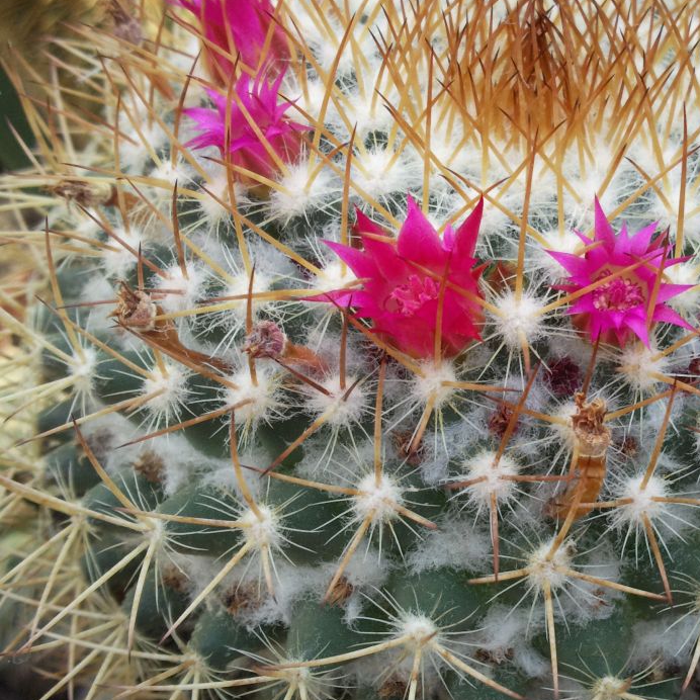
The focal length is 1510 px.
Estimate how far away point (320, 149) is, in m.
0.140
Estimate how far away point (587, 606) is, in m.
0.131
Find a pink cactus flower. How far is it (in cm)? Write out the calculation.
Position in the image: (416, 283)
Edges: (356, 229), (480, 335)
Span in pixels = √((480 − 356)² + (335 − 229)²) = 163 px
True span ≈ 1.4 cm
Depth = focal length × true span ÷ span in pixels = 1510 × 1.4 ÷ 163 = 13.0 cm
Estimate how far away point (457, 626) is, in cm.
13.0
